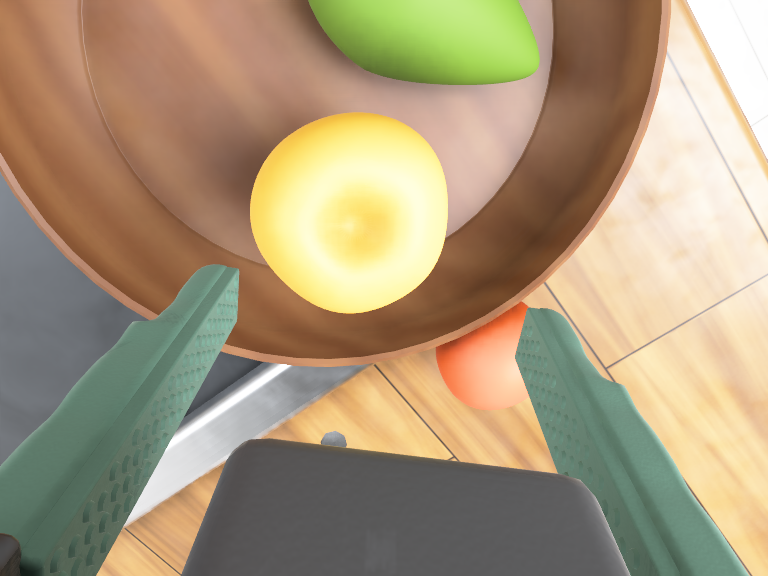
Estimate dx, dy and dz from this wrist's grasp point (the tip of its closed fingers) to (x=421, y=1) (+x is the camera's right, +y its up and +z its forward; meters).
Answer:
(0.018, 0.137, 0.099)

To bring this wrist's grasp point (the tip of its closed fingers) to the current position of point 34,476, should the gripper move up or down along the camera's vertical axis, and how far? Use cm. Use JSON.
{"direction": "down", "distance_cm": 1.9}

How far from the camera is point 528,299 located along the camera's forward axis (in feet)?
1.410

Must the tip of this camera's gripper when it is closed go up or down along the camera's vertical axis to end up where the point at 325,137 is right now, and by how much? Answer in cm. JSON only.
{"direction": "up", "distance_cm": 7.0}

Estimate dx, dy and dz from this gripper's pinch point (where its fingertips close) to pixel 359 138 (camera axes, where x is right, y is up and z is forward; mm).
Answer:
(-9, 69, 74)

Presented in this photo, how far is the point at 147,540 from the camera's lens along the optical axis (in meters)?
0.528

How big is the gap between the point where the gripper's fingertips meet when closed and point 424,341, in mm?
176

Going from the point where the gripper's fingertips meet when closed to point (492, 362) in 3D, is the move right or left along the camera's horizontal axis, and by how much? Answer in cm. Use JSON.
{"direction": "right", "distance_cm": 6.3}

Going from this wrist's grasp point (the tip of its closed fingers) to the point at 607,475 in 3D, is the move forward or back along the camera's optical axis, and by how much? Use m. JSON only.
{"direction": "back", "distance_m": 0.065}

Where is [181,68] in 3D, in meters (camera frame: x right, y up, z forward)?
(-0.116, 0.125, 0.336)

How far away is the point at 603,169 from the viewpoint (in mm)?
334

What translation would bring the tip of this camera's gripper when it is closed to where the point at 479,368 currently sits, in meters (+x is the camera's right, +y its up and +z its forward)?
(0.056, -0.039, 0.174)

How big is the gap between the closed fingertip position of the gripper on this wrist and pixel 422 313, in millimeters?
204

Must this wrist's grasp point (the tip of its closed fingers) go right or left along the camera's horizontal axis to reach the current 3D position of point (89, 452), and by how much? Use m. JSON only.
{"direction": "left", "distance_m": 0.044}

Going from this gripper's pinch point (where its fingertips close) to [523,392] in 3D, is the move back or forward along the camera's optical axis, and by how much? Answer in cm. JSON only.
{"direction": "forward", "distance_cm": 18.0}

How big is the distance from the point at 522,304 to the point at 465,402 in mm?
70

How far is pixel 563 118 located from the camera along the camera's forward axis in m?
0.357

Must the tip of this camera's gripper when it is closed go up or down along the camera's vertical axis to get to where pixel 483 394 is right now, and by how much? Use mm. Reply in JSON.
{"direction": "down", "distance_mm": 55}

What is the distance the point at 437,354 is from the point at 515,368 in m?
0.053

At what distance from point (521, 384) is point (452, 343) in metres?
0.046
